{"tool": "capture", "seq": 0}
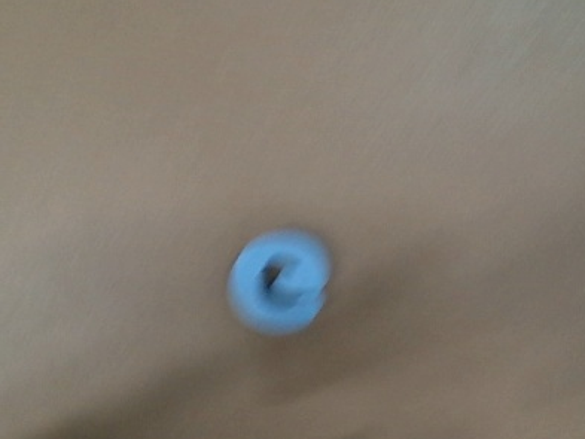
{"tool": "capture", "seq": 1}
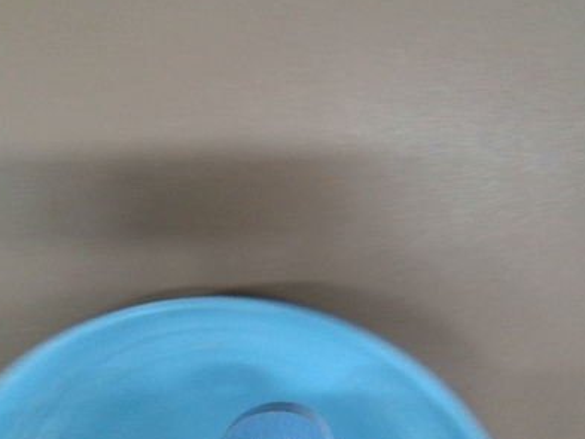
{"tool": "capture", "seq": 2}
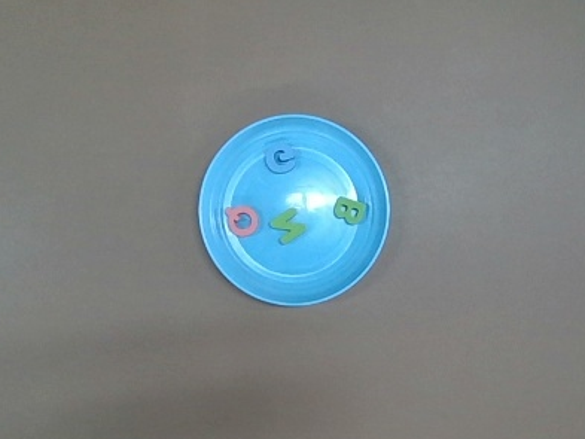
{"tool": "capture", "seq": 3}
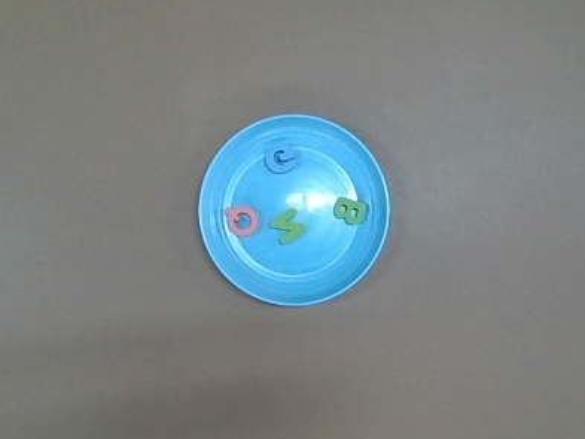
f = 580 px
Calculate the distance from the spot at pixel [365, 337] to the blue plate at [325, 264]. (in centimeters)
9.1
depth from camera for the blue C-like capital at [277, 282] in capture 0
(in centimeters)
19.3
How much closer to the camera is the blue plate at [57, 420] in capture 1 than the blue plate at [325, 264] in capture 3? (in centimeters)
42.3
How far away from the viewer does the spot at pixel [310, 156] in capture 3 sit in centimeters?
62.4
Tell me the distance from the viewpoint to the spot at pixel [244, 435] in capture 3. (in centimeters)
61.1
